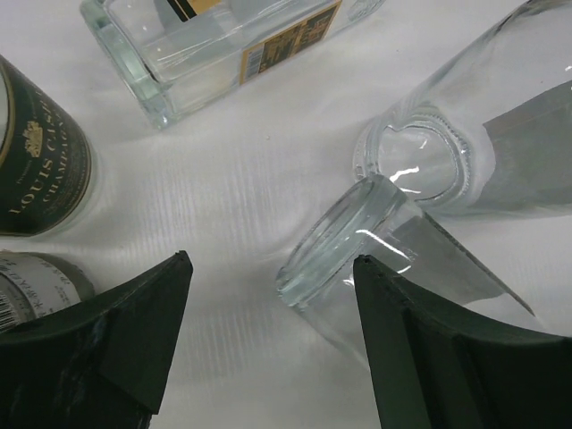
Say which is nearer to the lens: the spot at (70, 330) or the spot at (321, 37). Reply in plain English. The spot at (70, 330) is the nearer one.
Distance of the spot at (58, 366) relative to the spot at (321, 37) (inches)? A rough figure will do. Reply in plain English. Around 10 inches, point to point.
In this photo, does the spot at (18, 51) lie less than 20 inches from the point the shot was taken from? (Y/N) Y
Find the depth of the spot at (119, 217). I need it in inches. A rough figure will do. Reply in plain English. It's about 9 inches away.
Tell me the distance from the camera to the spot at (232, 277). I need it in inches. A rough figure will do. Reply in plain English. 9 inches, roughly.
